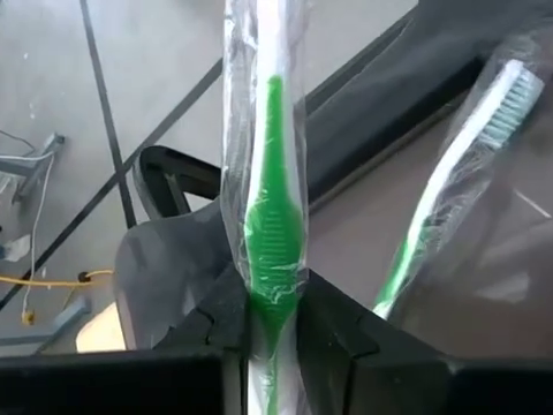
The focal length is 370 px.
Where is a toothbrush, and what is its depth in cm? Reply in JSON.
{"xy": [274, 232], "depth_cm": 8.2}
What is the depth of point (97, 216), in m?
1.977
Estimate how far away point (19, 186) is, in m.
2.602
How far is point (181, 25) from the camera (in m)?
1.790
